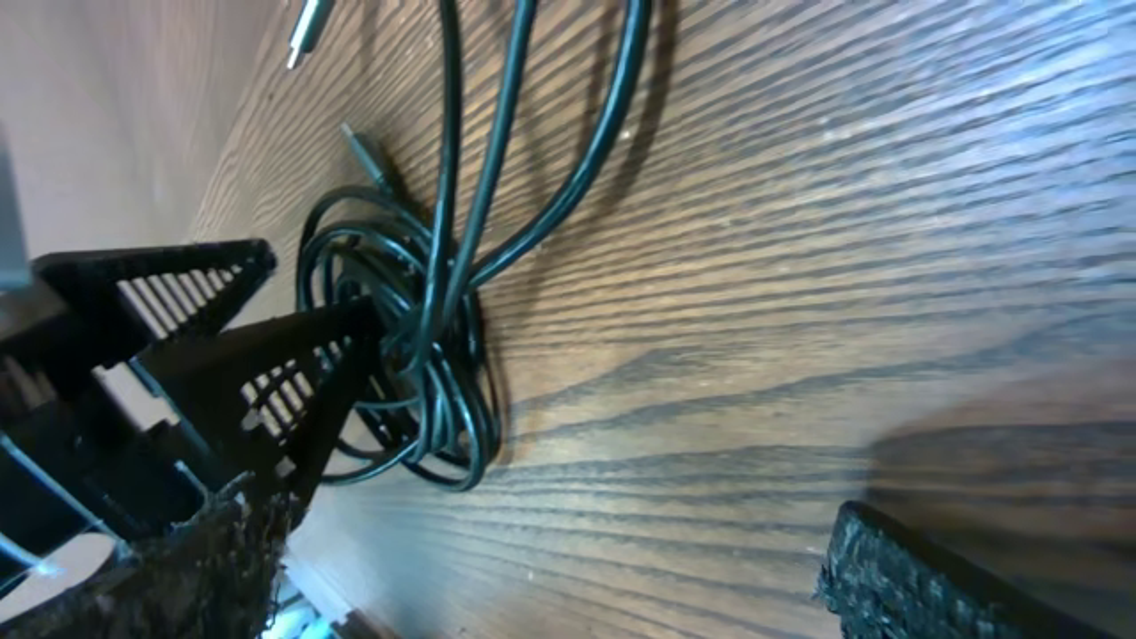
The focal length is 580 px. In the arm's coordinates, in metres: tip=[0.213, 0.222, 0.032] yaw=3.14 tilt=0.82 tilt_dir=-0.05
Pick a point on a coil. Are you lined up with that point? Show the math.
Coil: pixel (435, 338)
Going straight down, the gripper lands at: (718, 425)
Offset right in the image ≈ -0.084 m
Offset up in the image ≈ -0.002 m
Image right, in the arm's axes = (cos(yaw), sin(yaw)) = (cos(3.14), sin(3.14)) = (-1.000, 0.002)
Image up, in the arm's axes = (-sin(yaw), cos(yaw)) = (-0.002, -1.000)
Move = offset right · image right + offset up · image up = -0.084 · (-1.000, 0.002) + (-0.002) · (-0.002, -1.000) = (0.084, 0.002) m
New position = tip + move = (0.213, 0.222) + (0.084, 0.002) = (0.297, 0.224) m
Distance to move = √(0.084² + 0.002²) = 0.084 m
Lined up (within 0.02 m)? 0.084 ≥ 0.02, so no
